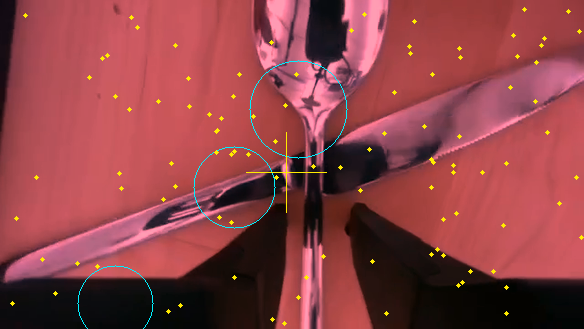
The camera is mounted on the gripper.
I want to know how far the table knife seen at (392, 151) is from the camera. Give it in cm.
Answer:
9.7
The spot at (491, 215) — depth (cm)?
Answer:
10.9
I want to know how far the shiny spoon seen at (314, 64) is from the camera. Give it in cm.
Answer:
8.7
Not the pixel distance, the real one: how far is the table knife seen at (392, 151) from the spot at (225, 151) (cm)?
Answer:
5.6
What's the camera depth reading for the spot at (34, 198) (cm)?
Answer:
10.2
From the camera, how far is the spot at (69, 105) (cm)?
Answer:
9.7
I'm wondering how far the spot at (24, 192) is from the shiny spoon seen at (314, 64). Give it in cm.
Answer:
10.8
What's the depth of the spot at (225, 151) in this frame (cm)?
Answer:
10.1
